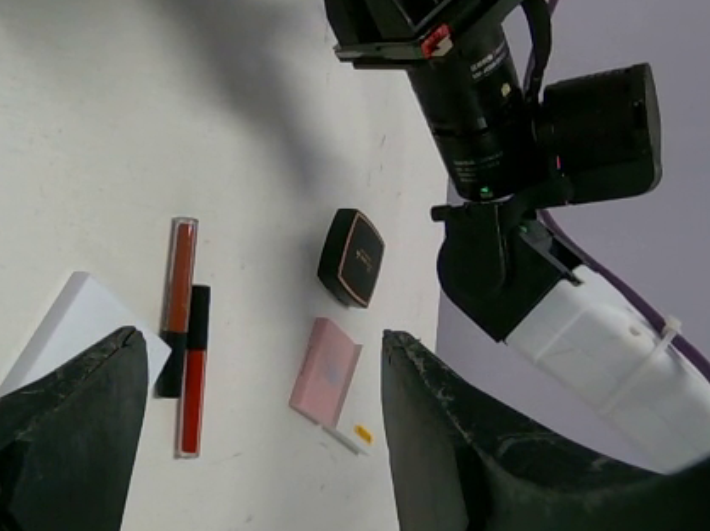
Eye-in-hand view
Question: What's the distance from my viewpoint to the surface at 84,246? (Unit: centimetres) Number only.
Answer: 32.2

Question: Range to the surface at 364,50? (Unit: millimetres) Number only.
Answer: 351

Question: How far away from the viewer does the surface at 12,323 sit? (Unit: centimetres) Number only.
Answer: 28.9

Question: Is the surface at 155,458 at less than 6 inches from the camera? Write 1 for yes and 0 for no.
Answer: 0

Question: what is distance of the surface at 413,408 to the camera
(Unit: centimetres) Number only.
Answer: 10.8

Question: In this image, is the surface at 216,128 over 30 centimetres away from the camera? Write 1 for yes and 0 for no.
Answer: 1

